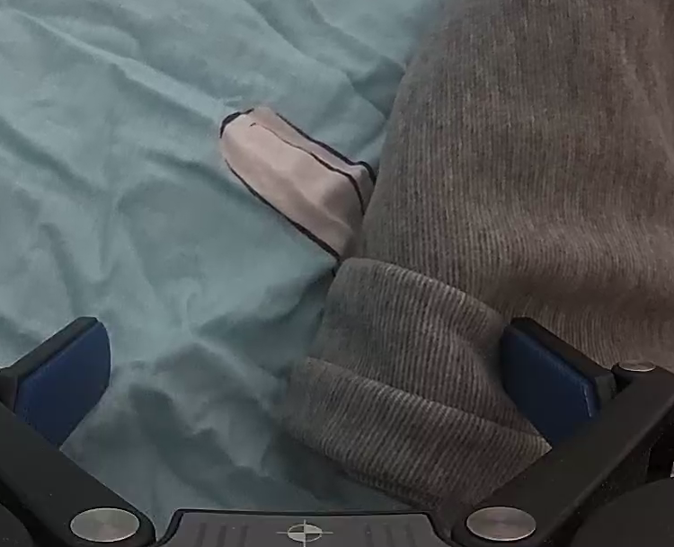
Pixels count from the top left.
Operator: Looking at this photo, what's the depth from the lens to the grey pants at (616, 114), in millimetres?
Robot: 182 mm
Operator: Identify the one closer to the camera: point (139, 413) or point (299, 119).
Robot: Point (139, 413)
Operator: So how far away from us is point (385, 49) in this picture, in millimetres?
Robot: 247 mm
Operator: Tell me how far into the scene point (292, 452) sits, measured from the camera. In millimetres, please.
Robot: 186 mm
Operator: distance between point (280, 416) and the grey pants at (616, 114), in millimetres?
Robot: 129 mm
